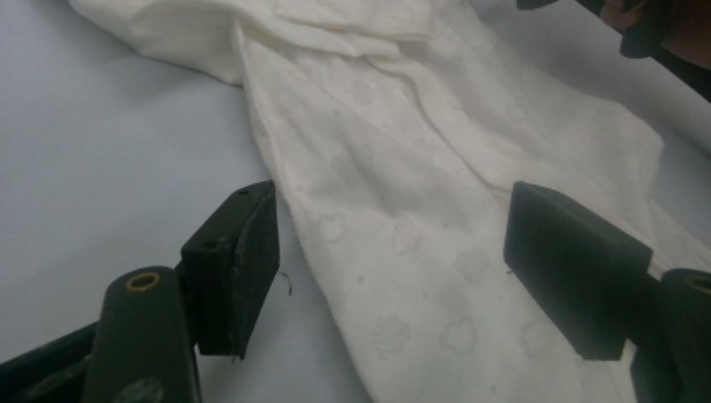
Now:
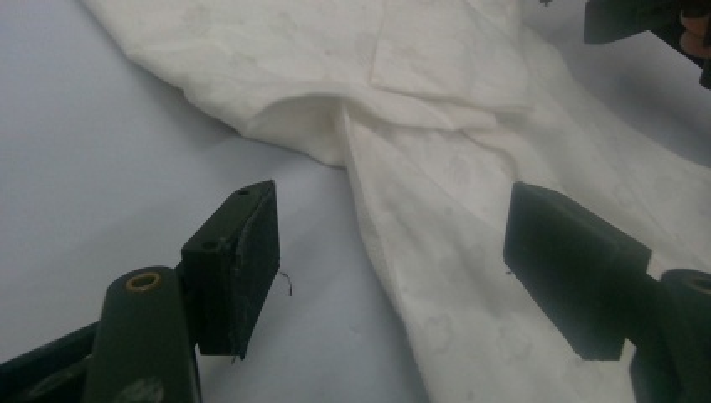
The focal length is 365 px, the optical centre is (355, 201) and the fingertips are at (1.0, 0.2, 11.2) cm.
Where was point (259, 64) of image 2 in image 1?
out of view
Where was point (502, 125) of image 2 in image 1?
[403, 53]
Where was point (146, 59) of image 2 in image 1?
out of view
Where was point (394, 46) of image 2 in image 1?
out of view
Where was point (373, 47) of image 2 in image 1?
out of view
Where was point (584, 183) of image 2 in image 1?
[481, 105]
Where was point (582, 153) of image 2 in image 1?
[479, 77]
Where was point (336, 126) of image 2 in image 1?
[231, 42]
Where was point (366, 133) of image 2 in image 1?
[261, 49]
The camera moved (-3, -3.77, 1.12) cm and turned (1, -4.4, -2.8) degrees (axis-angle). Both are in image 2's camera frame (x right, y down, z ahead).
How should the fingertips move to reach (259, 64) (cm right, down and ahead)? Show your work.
In image 1: out of view, so can't triangulate
Depth: about 16.4 cm
Right of the camera = (x - centre x) * depth / focal length = (259 - 355) * 16.4 / 365 = -4.3 cm
Down from the camera = (y - centre y) * depth / focal length = (64 - 201) * 16.4 / 365 = -6.2 cm
From the fingertips = (right, down, depth) - fingertips = (-4.3, -6.2, 16.4) - (1.0, 0.2, 11.2) = (-5.3, -6.4, 5.2) cm
Between the fingers? no
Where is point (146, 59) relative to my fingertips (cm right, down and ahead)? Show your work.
In image 1: out of view, so can't triangulate
Depth: about 14.6 cm
Right of the camera = (x - centre x) * depth / focal length = (146 - 355) * 14.6 / 365 = -8.4 cm
Down from the camera = (y - centre y) * depth / focal length = (59 - 201) * 14.6 / 365 = -5.7 cm
From the fingertips = (right, down, depth) - fingertips = (-8.4, -5.7, 14.6) - (1.0, 0.2, 11.2) = (-9.4, -5.9, 3.4) cm
Between the fingers? no
